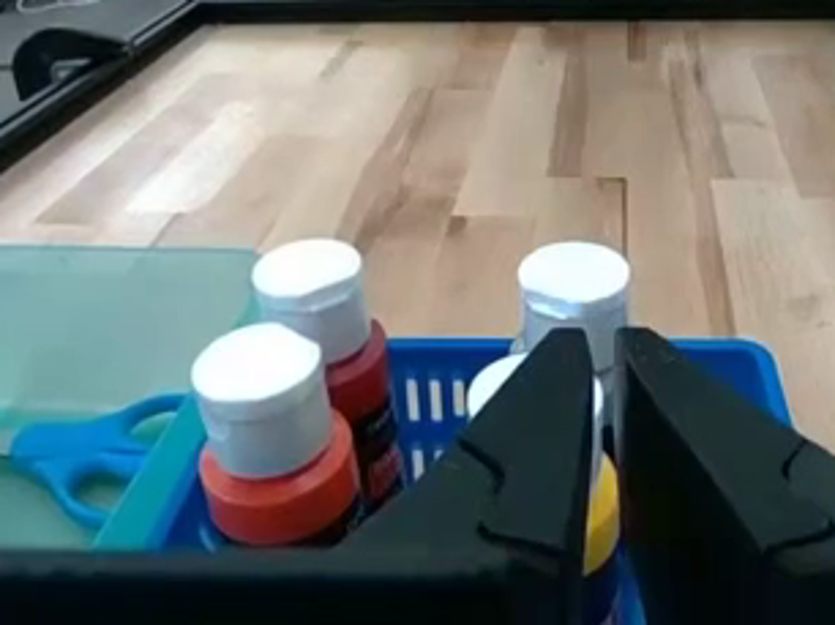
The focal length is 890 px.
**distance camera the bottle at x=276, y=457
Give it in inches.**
It's roughly 7.1 inches from the lens.

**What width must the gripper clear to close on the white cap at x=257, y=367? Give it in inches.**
Around 0.9 inches, I'd say.

